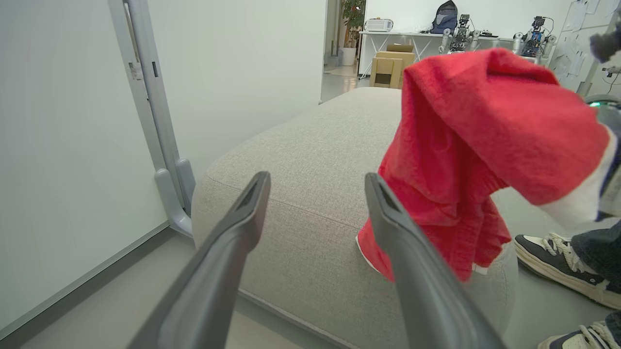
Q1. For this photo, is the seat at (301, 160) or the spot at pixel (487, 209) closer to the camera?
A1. I'd say the spot at pixel (487, 209).

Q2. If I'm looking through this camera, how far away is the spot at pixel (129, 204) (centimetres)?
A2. Somewhere near 56.6 centimetres.

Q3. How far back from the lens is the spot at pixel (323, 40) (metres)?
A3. 1.274 metres.

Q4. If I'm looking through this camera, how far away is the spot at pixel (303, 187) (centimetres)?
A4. Roughly 37.4 centimetres.

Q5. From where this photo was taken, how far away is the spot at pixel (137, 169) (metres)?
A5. That's 0.569 metres.

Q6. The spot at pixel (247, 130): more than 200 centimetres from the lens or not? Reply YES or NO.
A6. NO

